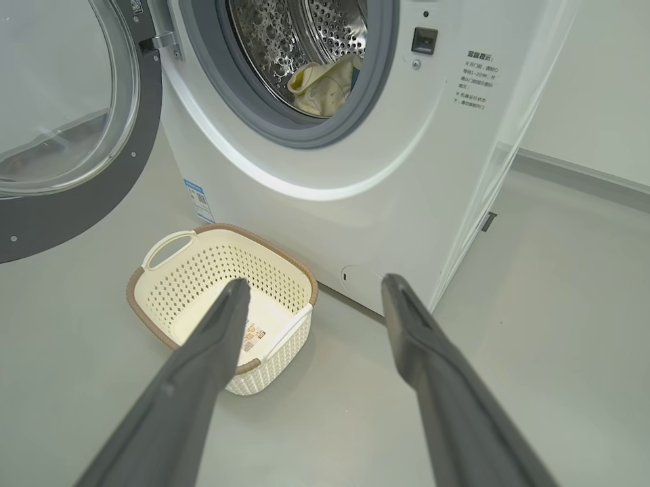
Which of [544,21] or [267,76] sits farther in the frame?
[267,76]

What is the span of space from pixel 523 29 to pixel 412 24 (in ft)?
0.320

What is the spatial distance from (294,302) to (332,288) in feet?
0.281

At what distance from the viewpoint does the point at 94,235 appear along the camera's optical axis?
2.770 feet

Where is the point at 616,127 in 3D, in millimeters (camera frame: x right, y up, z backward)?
(687, 274, -785)

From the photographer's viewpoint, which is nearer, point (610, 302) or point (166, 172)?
point (610, 302)

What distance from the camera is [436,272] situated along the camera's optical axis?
1.513ft

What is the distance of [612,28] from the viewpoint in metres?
0.678

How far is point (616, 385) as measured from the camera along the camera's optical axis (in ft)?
1.812

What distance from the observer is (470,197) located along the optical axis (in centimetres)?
36.3

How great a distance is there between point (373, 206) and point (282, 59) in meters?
0.339

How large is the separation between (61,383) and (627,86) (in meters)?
1.285

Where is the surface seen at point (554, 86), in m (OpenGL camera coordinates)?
(0.543, 0.371, -0.790)

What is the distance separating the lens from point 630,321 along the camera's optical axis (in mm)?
639

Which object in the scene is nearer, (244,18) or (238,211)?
(244,18)

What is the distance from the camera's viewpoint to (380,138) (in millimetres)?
405

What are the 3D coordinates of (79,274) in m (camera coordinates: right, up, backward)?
(-0.562, -0.072, -0.747)

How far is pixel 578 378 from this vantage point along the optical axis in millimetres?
563

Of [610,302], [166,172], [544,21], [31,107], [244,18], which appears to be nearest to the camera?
[544,21]

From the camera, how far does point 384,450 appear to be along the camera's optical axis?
1.599 feet

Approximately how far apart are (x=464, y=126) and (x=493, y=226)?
57.4 centimetres

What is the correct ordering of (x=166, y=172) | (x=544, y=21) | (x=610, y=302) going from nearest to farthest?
(x=544, y=21) → (x=610, y=302) → (x=166, y=172)

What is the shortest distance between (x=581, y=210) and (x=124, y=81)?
1036 millimetres
